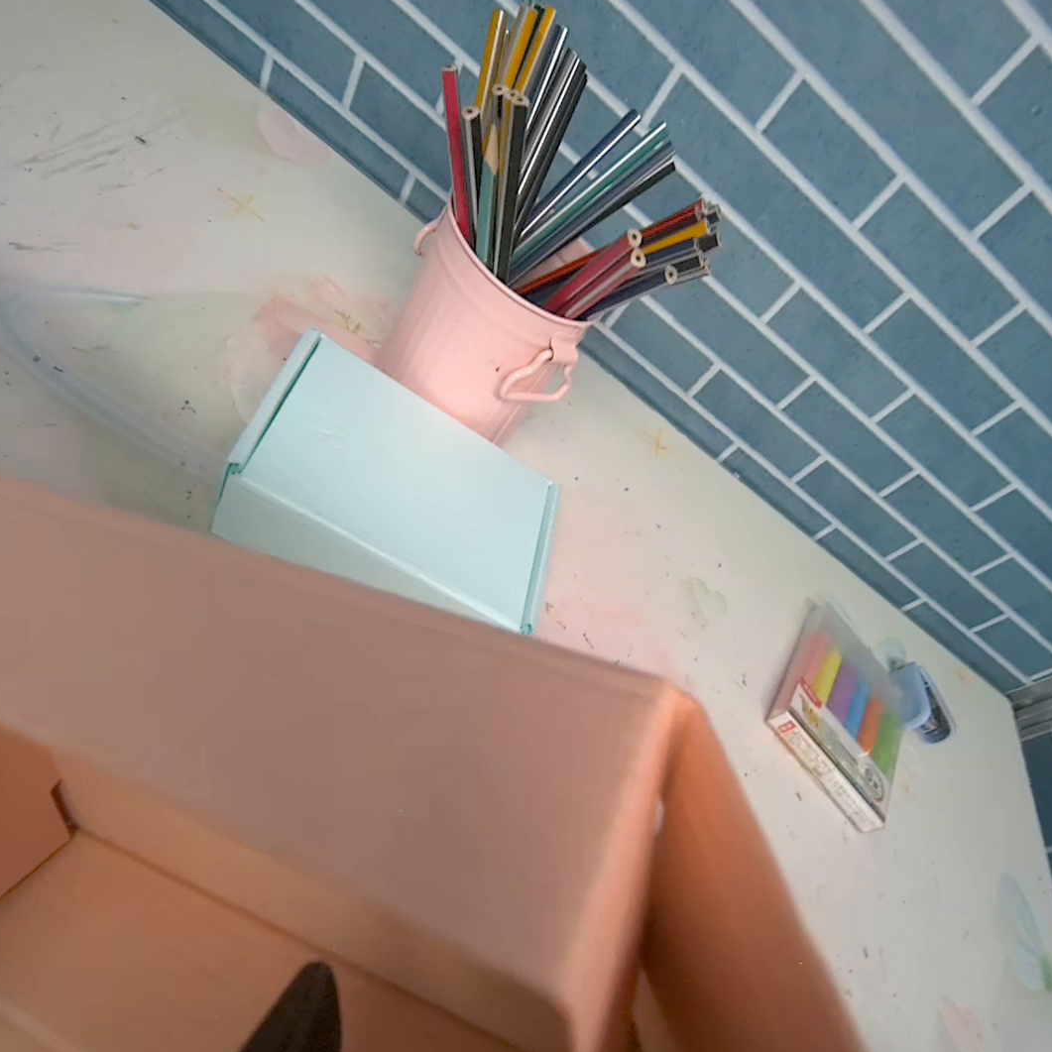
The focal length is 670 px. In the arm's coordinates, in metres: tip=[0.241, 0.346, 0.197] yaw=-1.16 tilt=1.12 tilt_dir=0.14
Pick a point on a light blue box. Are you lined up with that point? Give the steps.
Light blue box: at (364, 490)
Going straight down, the gripper lands at: (240, 1045)
Offset right in the picture ≈ 0.004 m
Offset up in the picture ≈ 0.205 m
Picture right, in the arm's axes = (cos(yaw), sin(yaw)) = (cos(-1.16), sin(-1.16)) = (0.399, -0.917)
Picture up, in the arm's axes = (-sin(yaw), cos(yaw)) = (0.917, 0.399)
Move = offset right × picture right + offset up × picture up = 0.004 × (0.399, -0.917) + 0.205 × (0.917, 0.399) = (0.190, 0.078) m
New position = tip + move = (0.241, 0.346) + (0.190, 0.078) = (0.431, 0.424) m
Distance to move = √(0.190² + 0.078²) = 0.205 m
Lined up (within 0.02 m)? 0.205 ≥ 0.02, so no
